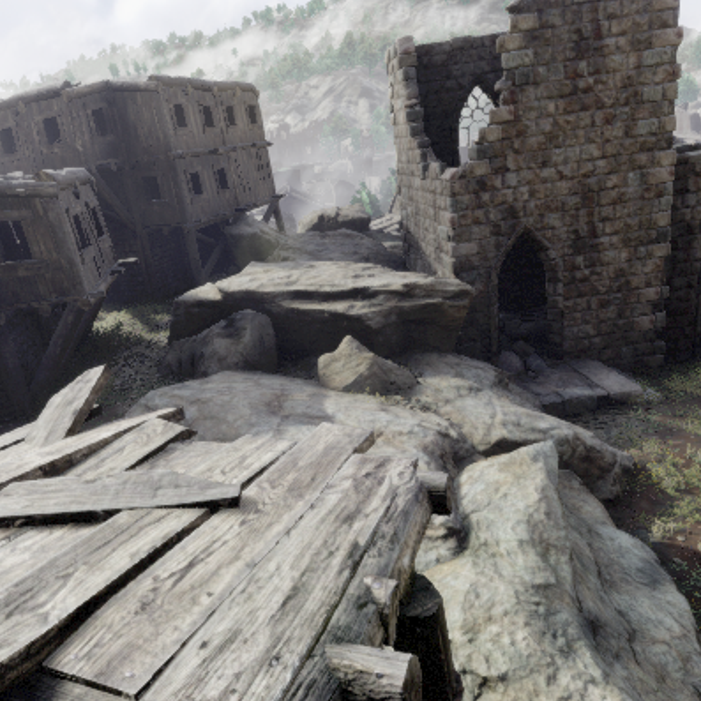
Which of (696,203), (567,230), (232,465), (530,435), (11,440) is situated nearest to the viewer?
(232,465)

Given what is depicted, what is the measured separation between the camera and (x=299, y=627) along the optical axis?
7.88 ft

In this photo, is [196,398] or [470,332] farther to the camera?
[470,332]

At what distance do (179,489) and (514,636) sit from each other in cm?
427

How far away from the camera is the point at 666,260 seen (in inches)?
716

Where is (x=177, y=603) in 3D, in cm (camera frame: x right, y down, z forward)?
(-79, 114, 253)

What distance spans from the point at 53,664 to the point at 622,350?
709 inches

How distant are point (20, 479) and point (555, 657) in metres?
5.30

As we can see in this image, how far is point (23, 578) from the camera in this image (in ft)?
8.56

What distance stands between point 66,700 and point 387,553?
1.65 metres

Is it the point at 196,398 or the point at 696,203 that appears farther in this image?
the point at 696,203

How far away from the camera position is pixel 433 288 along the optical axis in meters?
14.7

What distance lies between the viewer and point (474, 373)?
1403cm

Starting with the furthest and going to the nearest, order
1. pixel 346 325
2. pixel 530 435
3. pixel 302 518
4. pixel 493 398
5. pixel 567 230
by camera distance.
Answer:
pixel 567 230
pixel 346 325
pixel 493 398
pixel 530 435
pixel 302 518

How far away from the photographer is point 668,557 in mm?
9732

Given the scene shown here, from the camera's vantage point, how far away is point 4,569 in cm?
285

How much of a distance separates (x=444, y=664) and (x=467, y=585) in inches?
108

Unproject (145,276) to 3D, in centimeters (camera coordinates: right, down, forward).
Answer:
(-881, -319, 2323)

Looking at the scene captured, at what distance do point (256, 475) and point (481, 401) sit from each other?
29.4 feet

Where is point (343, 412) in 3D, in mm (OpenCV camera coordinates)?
(-177, 1137, 10626)

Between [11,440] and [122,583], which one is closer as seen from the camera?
[122,583]

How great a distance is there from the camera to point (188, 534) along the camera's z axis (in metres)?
3.18

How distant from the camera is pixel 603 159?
51.5 ft
